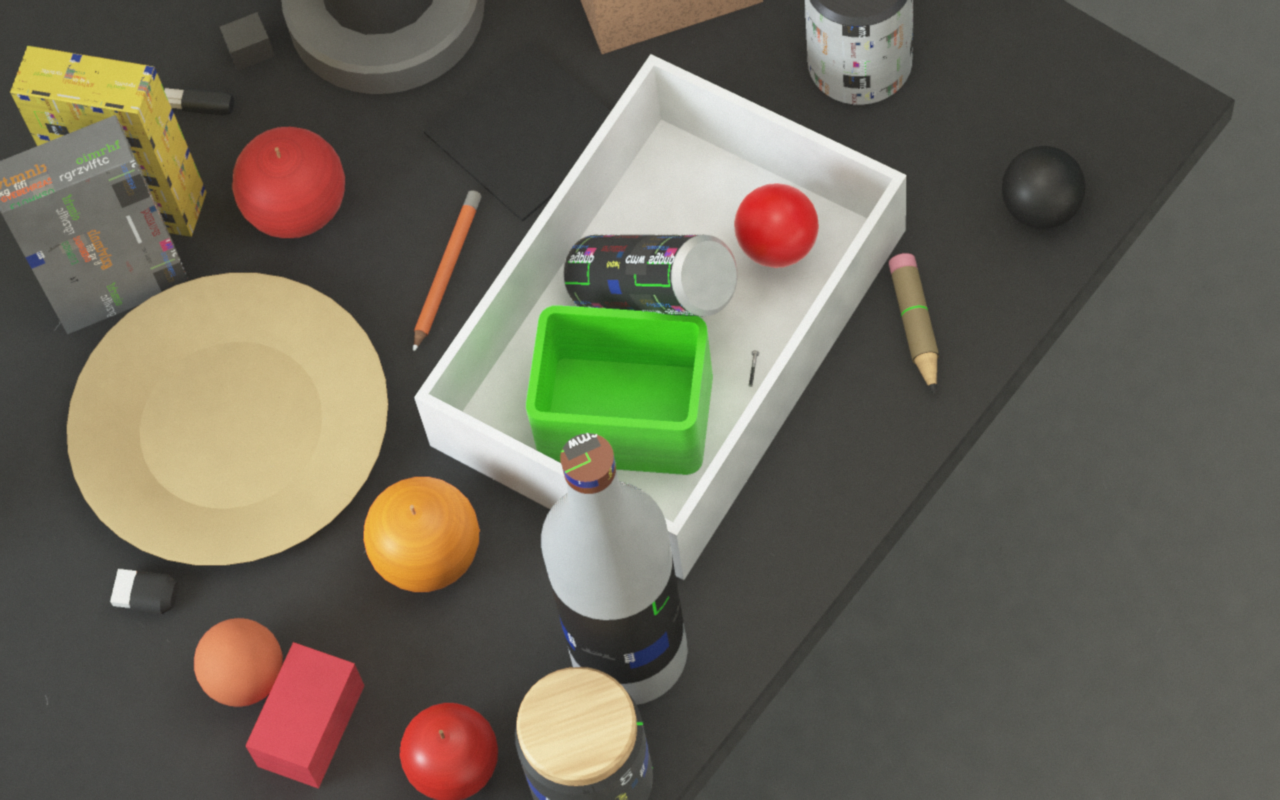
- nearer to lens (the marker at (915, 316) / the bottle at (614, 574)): the bottle
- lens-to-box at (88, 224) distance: 196 cm
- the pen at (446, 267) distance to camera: 205 cm
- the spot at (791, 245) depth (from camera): 197 cm
